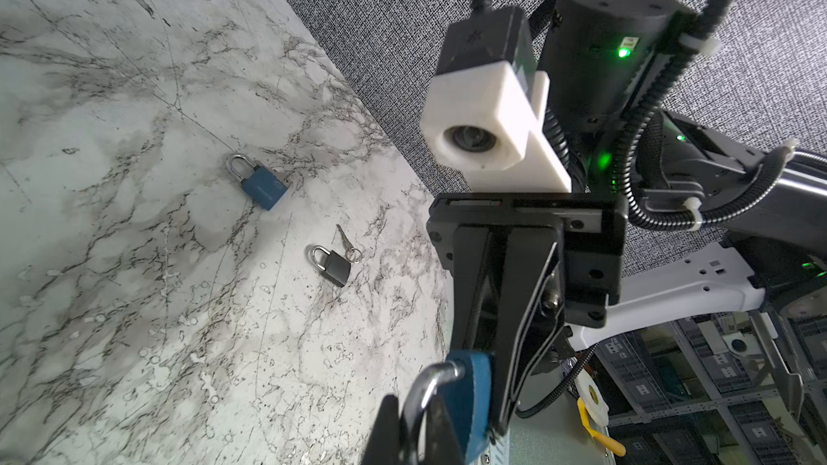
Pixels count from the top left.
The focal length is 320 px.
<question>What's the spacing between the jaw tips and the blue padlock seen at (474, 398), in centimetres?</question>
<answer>3.6 cm from the fingertips.</answer>
